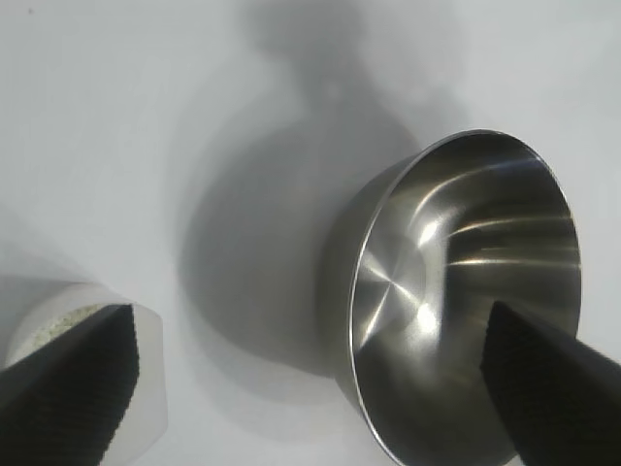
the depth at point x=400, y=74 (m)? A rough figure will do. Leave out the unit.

0.40

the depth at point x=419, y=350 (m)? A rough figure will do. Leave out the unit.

0.37

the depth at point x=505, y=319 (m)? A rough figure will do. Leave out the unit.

0.11

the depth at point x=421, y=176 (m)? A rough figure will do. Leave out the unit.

0.35

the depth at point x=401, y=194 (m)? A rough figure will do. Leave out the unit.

0.36

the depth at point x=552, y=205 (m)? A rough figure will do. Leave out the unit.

0.32

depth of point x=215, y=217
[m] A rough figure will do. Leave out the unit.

0.32

